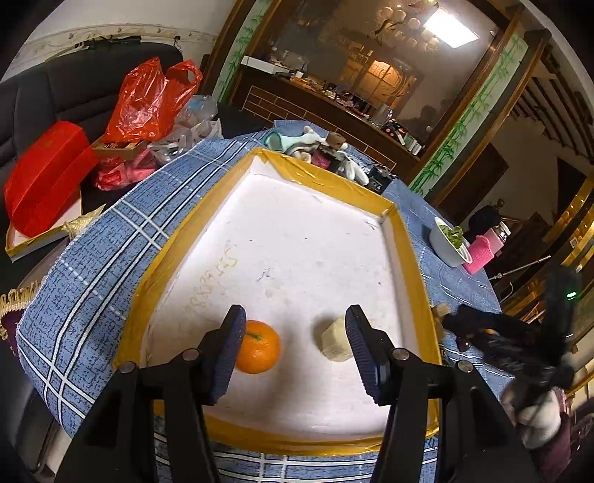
Operator: Depth comparison between the point at (138, 171) and the point at (382, 142): which is farther?
Robot: Of the point at (138, 171) and the point at (382, 142), the more distant from the viewpoint is the point at (382, 142).
Operator: Guess how far the point at (362, 273) is from the lens. Answer in cm. Roughly is fine.
Robot: In camera coordinates, the point at (362, 273) has a depth of 25 centimeters.
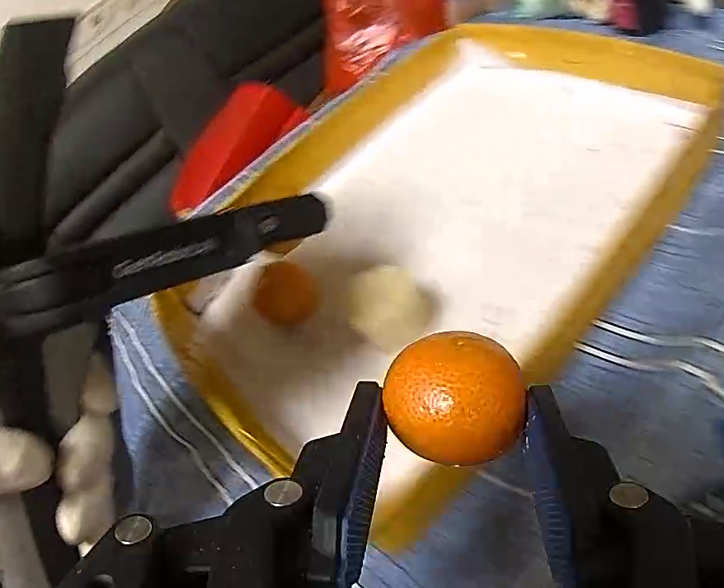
Operator: Depth comparison between the point at (218, 551) and the point at (115, 187): which is farther?
Robot: Of the point at (218, 551) and the point at (115, 187), the more distant from the viewpoint is the point at (115, 187).
Operator: Guess how far the point at (352, 4) is from the lens. Answer in cm. Roughly is fine.
Robot: In camera coordinates, the point at (352, 4) has a depth of 86 centimeters.
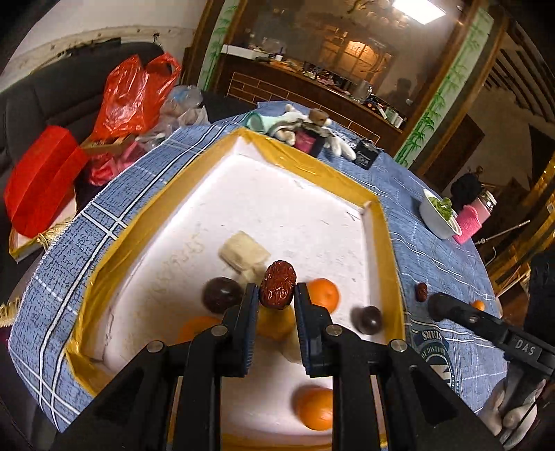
Operator: Depth comparison between the point at (235, 207) and the point at (349, 78): which is farther?
Robot: Of the point at (235, 207) and the point at (349, 78), the more distant from the viewpoint is the point at (349, 78).
Operator: Guess how far the point at (387, 369) is from the lens. Answer in cm. Roughly is fine.
Robot: In camera coordinates, the point at (387, 369) has a depth of 6 centimeters.
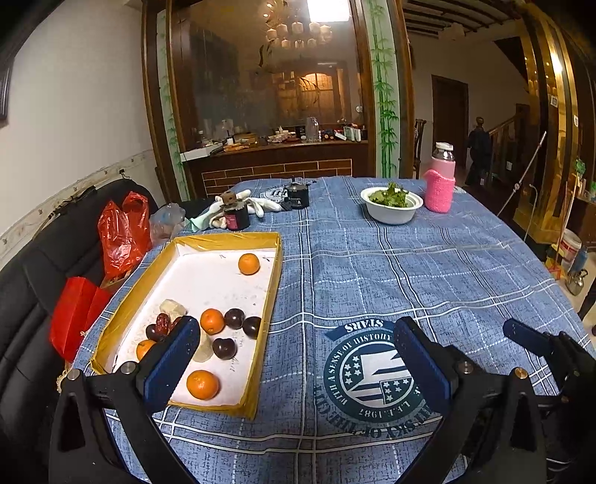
Operator: Depth comparison between the point at (425, 101) and the point at (197, 275): which is farther?
Robot: Of the point at (425, 101) and the point at (197, 275), the more distant from the viewpoint is the point at (425, 101).
Operator: Guess how far the point at (177, 266) is from the lens. Answer in cm. Roughly is fine.
Robot: In camera coordinates, the point at (177, 266) has a depth of 41 centimeters.
